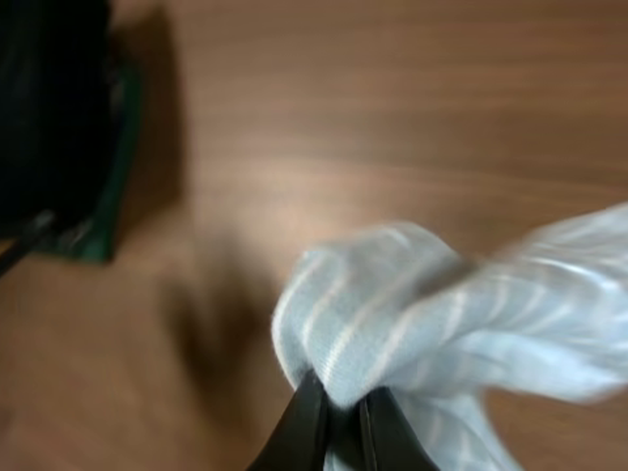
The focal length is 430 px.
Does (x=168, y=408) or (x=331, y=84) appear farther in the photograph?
(x=168, y=408)

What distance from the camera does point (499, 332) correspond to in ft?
0.901

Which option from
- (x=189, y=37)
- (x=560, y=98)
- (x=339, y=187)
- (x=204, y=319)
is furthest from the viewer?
(x=189, y=37)

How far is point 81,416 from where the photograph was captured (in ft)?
1.792

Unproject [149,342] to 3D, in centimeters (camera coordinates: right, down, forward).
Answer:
(-18.7, 12.2, 50.3)

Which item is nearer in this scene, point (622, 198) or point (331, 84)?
point (622, 198)

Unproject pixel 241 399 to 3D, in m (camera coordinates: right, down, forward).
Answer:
(-0.071, 0.163, 0.428)

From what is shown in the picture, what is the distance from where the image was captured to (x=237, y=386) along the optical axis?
432 mm

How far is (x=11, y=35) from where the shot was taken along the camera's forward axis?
47.2cm

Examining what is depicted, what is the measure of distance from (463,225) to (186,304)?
311mm

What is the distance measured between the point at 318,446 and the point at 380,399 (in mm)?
16

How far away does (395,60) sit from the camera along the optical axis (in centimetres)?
39.1

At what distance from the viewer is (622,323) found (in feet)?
0.851

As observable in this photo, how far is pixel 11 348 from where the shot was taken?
0.645 meters

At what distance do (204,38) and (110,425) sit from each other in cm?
47.7

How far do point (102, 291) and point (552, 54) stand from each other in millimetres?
558

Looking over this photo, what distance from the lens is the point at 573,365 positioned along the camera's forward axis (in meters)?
0.270

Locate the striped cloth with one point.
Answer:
(526, 314)
